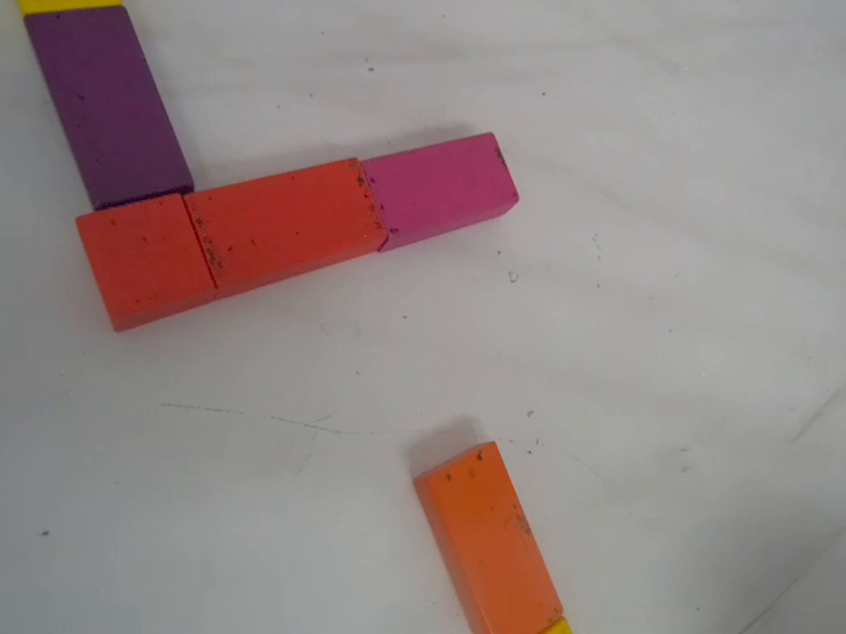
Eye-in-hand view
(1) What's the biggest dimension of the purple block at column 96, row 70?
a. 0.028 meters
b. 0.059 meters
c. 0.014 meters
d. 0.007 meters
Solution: b
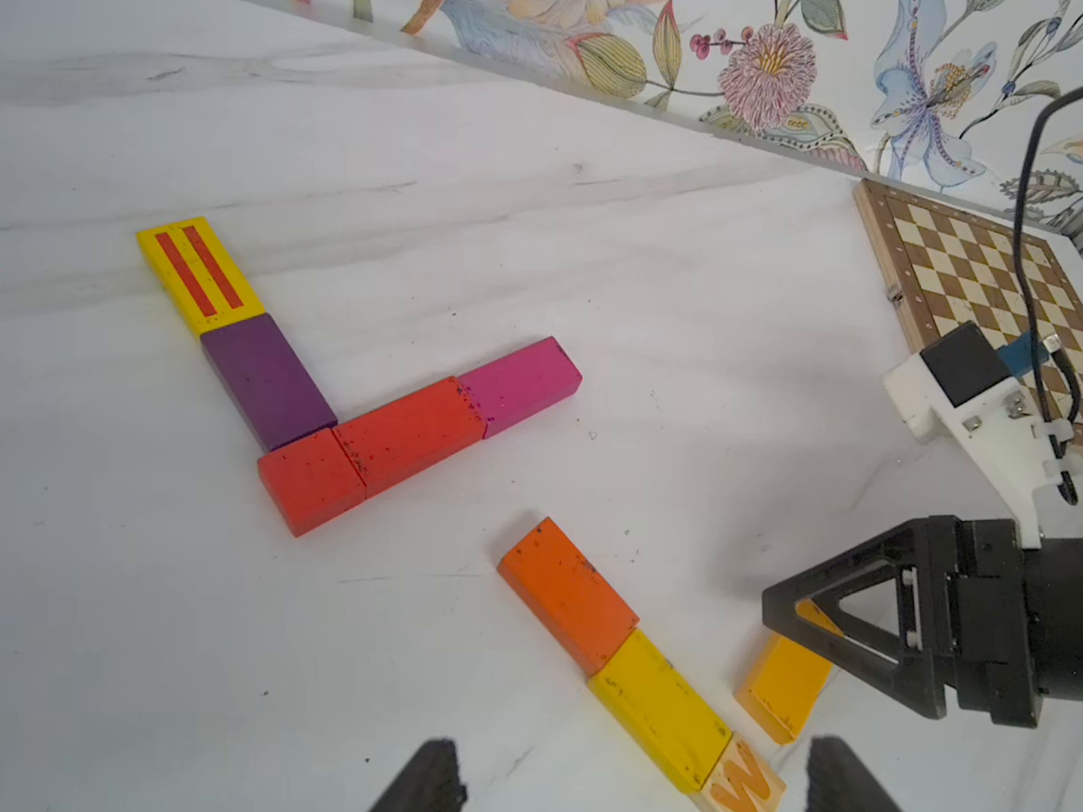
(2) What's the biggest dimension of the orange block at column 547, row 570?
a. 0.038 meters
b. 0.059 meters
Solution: b
